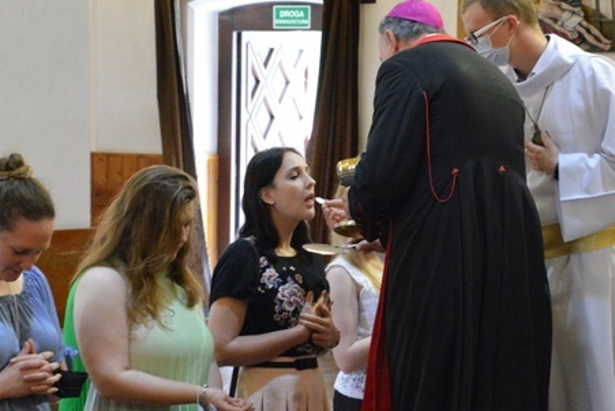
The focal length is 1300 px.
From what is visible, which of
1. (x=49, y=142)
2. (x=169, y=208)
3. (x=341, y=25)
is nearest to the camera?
(x=169, y=208)

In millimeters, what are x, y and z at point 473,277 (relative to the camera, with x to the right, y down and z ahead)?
(418, 181, 3248)

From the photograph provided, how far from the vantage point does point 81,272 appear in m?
3.15

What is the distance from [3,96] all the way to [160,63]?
17.5ft

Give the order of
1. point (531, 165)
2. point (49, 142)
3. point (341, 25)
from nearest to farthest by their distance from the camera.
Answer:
point (531, 165) → point (49, 142) → point (341, 25)

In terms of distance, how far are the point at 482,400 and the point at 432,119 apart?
0.72 metres

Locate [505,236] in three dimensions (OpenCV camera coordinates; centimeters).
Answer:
(50, 8, 329)

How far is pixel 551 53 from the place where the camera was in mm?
3790

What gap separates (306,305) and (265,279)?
0.14m

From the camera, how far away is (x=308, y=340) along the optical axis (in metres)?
3.70

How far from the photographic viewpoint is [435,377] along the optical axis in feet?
10.6

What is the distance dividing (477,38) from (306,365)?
3.52ft

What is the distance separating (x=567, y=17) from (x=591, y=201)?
6.68 metres

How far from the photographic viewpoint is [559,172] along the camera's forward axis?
367 cm

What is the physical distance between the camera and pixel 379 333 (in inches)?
132

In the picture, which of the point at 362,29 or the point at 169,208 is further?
the point at 362,29

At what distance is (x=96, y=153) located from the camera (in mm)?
11953

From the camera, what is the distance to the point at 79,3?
654 cm

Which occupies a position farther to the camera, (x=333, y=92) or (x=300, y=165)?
(x=333, y=92)

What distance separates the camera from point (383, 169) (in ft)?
10.7

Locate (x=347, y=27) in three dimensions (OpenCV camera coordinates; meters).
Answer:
(0.33, -1.48, 10.91)

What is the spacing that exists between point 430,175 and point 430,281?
0.27m

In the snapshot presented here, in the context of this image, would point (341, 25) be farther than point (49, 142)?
Yes
